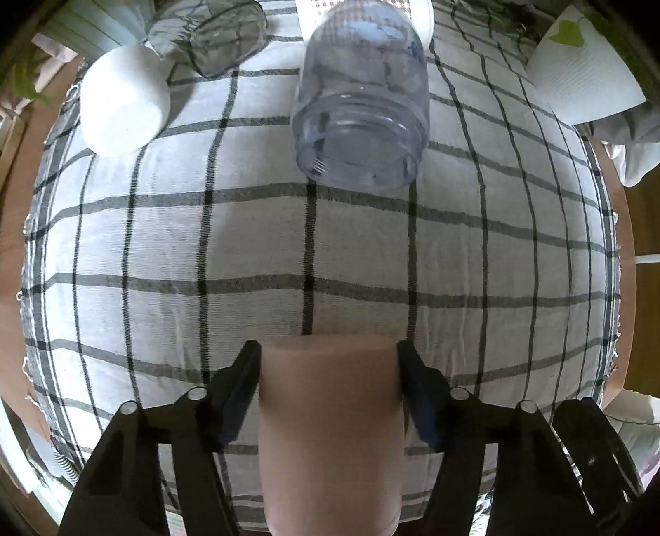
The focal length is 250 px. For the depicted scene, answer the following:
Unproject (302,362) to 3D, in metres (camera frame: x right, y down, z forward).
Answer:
(-0.009, 0.031, 0.091)

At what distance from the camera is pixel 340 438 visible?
0.08m

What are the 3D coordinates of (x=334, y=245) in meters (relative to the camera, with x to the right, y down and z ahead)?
(0.004, -0.019, 0.138)

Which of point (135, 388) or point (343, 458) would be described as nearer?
point (343, 458)

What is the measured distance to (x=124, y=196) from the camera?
0.12 m

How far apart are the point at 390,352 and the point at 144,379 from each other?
0.15 meters

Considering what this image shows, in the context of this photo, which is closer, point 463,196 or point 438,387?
point 438,387

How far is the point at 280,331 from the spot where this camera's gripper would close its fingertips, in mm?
26

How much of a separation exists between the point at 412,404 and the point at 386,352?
2.4cm

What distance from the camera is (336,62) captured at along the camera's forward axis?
0.08m

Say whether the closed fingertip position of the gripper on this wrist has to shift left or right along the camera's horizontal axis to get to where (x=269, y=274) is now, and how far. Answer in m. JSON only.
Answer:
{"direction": "left", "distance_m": 0.031}

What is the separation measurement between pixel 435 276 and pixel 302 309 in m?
0.08

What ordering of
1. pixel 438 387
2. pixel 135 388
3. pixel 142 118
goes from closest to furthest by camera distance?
1. pixel 438 387
2. pixel 142 118
3. pixel 135 388

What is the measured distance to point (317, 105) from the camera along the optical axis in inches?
3.21

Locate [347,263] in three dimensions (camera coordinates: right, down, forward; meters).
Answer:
(0.011, -0.009, 0.138)

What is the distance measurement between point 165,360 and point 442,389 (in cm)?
15.0

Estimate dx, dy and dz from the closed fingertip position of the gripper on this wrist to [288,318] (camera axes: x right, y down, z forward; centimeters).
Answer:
(-2.1, -1.4, 0.5)

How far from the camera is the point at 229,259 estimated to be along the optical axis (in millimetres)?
133

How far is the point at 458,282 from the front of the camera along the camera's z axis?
0.14 metres

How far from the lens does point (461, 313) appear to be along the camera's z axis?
0.14 meters

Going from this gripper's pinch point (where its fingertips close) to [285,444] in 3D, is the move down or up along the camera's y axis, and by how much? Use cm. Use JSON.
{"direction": "down", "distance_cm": 2.9}

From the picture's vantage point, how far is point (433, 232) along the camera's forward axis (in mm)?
143

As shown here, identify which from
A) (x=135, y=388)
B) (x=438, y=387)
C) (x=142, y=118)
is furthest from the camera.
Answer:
(x=135, y=388)

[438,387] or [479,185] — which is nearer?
[438,387]

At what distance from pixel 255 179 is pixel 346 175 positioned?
52 millimetres

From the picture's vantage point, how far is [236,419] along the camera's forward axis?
76 millimetres

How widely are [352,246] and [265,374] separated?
0.08m
